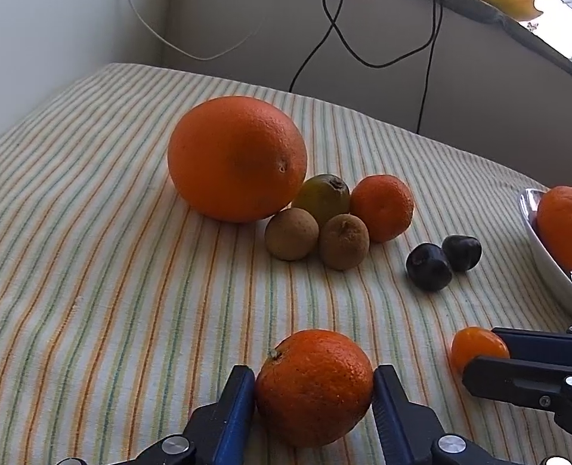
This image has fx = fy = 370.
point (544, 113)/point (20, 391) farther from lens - Point (544, 113)
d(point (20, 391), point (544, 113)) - 72.7cm
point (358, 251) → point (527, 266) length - 15.6cm
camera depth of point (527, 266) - 23.1cm
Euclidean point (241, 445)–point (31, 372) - 8.0cm
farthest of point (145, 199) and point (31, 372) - Point (145, 199)
